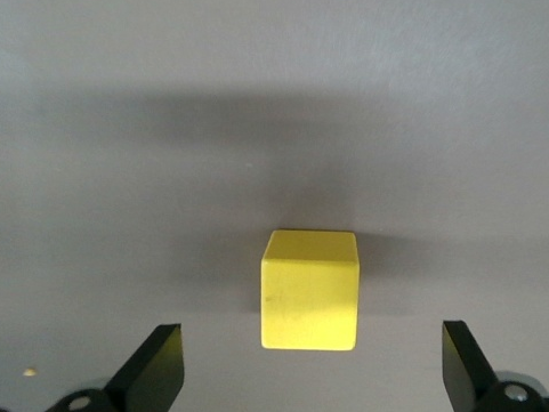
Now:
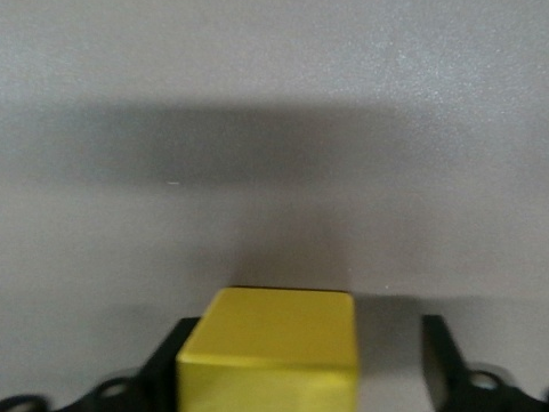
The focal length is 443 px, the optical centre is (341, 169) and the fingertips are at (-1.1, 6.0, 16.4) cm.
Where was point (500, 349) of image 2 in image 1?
[474, 275]
